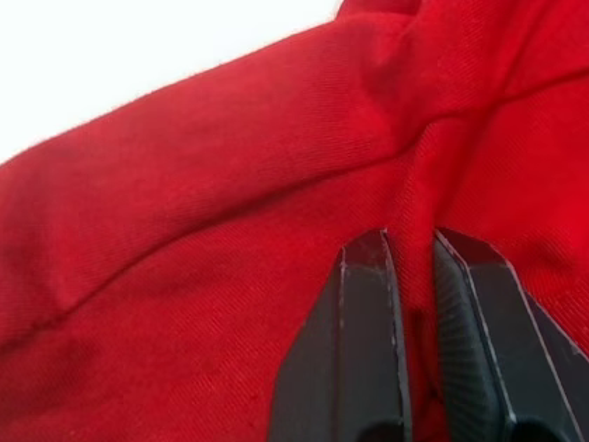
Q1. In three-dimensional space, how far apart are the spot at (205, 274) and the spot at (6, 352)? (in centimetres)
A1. roughly 3.7 cm

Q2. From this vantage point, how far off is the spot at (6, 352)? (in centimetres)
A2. roughly 10.1 cm

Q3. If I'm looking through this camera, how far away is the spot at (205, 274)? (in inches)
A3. roughly 4.0 in

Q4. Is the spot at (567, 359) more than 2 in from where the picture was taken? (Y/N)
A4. Y

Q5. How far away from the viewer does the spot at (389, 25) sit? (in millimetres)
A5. roughly 102 mm

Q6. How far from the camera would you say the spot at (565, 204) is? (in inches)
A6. roughly 3.6 in

